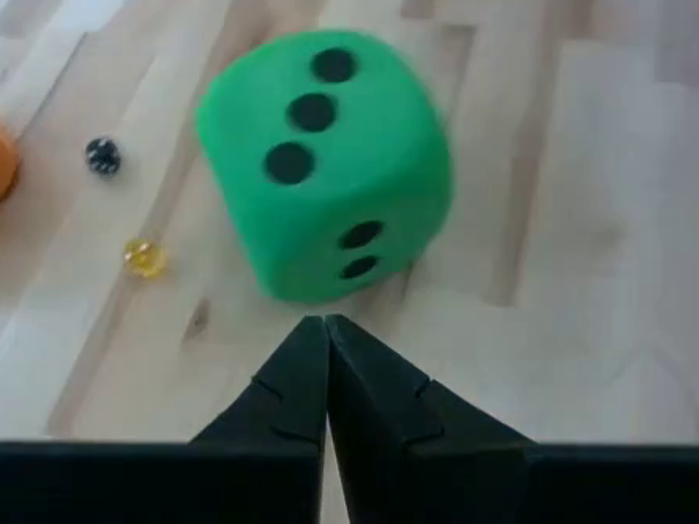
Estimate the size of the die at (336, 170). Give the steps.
Physical span ≈ 10.1 cm
Edges: (279, 40), (383, 277)
Apparent span = √((383 - 279)² + (277 - 40)²) = 259 px
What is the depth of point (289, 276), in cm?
18.5
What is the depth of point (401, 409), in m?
0.066
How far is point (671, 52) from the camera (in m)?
0.253
